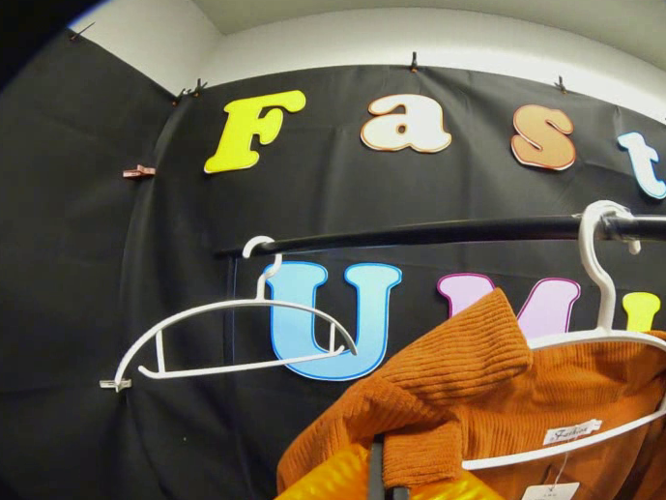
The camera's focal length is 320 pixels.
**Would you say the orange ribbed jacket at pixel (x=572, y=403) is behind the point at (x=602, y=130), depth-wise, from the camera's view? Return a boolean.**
False

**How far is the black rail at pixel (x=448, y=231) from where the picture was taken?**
22.2 centimeters.

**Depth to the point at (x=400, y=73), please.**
Its depth is about 83.3 centimeters.

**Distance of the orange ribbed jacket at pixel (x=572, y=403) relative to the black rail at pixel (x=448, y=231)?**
About 17.3 centimeters.

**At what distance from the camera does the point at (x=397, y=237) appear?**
About 25.6 centimeters.

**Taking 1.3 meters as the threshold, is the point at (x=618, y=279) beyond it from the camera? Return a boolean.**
False

